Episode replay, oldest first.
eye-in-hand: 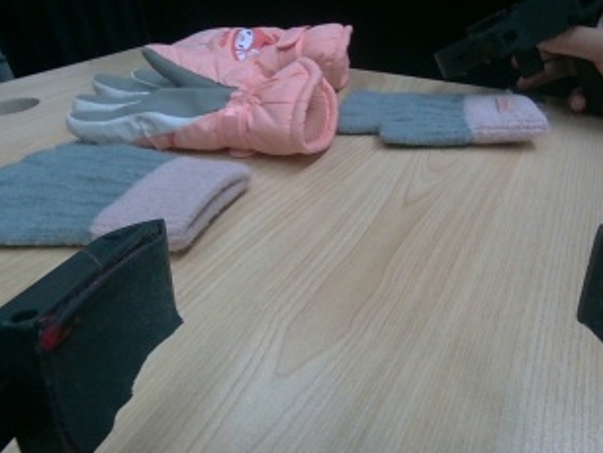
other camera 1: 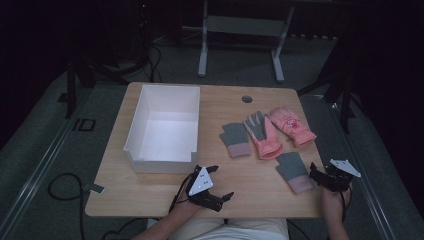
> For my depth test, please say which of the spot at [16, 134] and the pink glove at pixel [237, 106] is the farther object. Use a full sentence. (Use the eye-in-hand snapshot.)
As for the spot at [16, 134] and the pink glove at pixel [237, 106], the farther away is the spot at [16, 134].
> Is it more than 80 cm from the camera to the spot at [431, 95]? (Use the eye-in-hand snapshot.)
No.
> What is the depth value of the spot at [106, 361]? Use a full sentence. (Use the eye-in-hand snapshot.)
From the look of it, the spot at [106, 361] is 7.2 cm from the camera.
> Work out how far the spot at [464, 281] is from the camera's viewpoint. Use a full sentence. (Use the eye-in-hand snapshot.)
From the lens, the spot at [464, 281] is about 18.8 cm away.
